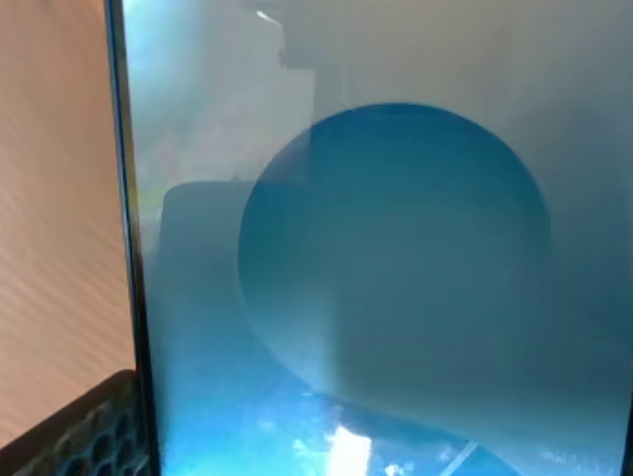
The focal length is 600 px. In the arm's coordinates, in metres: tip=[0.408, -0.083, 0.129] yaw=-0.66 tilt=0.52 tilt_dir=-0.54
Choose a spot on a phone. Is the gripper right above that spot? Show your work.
Phone: pixel (404, 39)
Where the gripper would land: (373, 406)
Gap right in the picture ≈ 0.003 m
Gap up in the picture ≈ 0.058 m
Picture right, in the arm's axes = (cos(yaw), sin(yaw)) = (cos(-0.66), sin(-0.66)) = (0.790, -0.613)
Picture up, in the arm's axes = (-sin(yaw), cos(yaw)) = (0.613, 0.790)
Move = gap right × picture right + gap up × picture up = 0.003 × (0.790, -0.613) + 0.058 × (0.613, 0.790) = (0.038, 0.044) m
New position = tip + move = (0.408, -0.083) + (0.038, 0.044) = (0.446, -0.039) m
Length of the move = √(0.038² + 0.044²) = 0.058 m
Lined up (within 0.02 m)? 0.058 ≥ 0.02, so no
